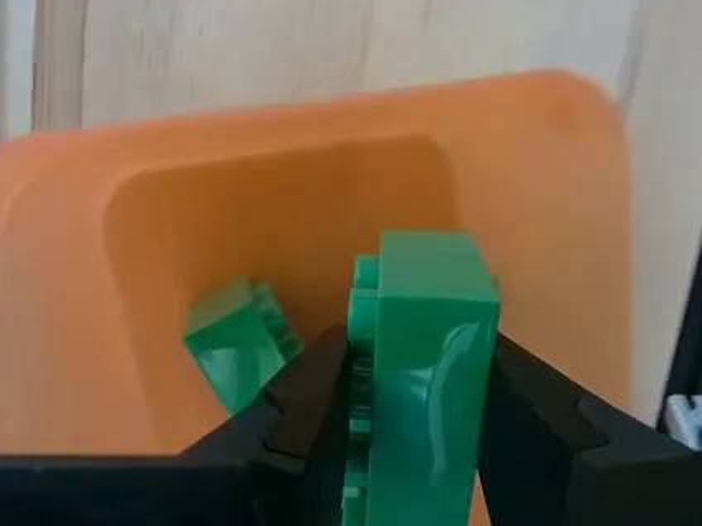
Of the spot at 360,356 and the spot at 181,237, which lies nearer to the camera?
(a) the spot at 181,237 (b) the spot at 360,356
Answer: (b)
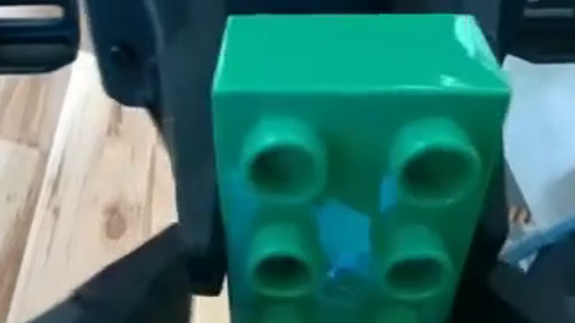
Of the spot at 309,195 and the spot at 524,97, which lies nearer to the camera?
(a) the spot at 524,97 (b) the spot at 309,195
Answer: (b)
